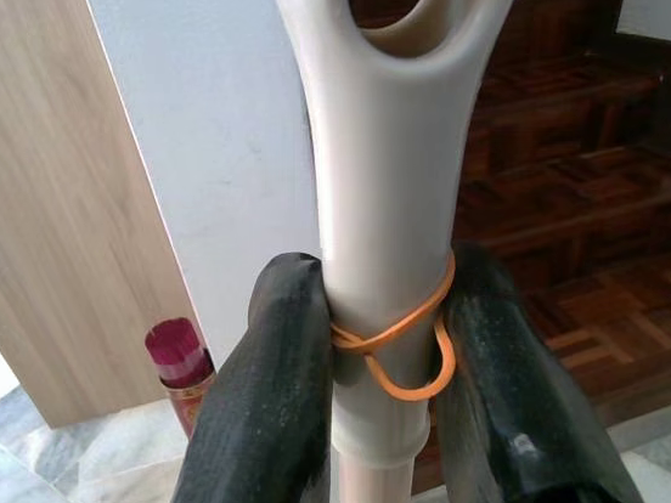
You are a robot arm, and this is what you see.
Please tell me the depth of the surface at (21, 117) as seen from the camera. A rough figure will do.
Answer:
roughly 81 centimeters
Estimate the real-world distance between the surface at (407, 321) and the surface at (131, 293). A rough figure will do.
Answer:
roughly 102 centimeters
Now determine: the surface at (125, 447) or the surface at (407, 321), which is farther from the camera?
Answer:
the surface at (125, 447)
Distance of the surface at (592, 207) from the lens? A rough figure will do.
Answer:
roughly 92 centimeters
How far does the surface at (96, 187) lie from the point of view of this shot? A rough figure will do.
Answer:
roughly 89 centimeters
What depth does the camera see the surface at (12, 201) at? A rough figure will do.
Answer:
roughly 87 centimeters
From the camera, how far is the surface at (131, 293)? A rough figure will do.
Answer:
roughly 101 centimeters
